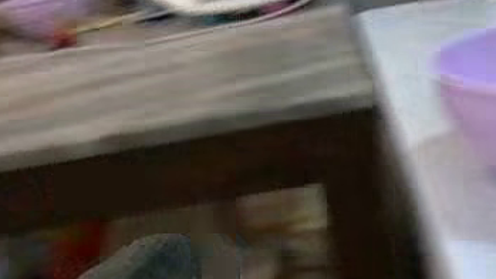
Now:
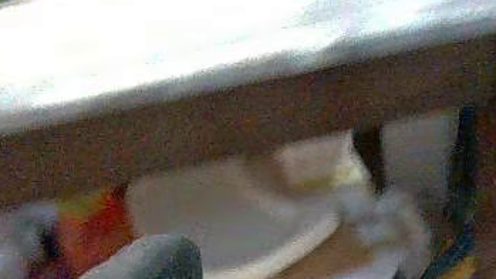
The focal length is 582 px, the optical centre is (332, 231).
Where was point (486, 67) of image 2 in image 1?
[282, 155]
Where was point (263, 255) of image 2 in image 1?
out of view
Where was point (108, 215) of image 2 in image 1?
[85, 245]
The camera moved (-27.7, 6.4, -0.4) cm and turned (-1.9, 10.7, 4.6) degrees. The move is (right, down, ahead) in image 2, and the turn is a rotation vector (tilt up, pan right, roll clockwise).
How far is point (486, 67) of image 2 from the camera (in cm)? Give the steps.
Same point in image 1: (282, 155)
Lens distortion: small
Corrected for the turn = (282, 155) rotated by (1.9, -10.7, -4.6) degrees = (162, 141)
Shift in x = 162 - 486 = -324 px
Pixels from centre = 162 - 332 = -170 px
Depth = (focal length * move right - pixels from centre * move ahead) / shift = (582 * (-27.7) - (-170) * (-0.4)) / (-324) = (-16121.4 - 68) / (-324) = -16189.4 / (-324) = 50.0 cm
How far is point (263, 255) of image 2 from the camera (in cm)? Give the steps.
Same point in image 1: out of view, so can't triangulate
Depth: about 89.6 cm
